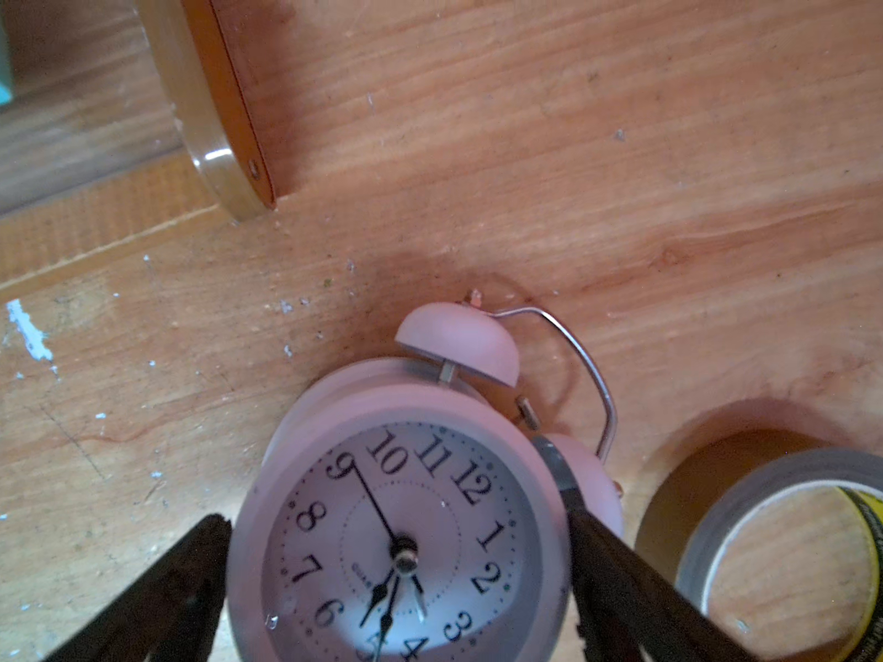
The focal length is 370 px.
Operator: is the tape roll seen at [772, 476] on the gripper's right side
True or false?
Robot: True.
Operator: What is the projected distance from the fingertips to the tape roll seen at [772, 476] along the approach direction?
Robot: 2.3cm.
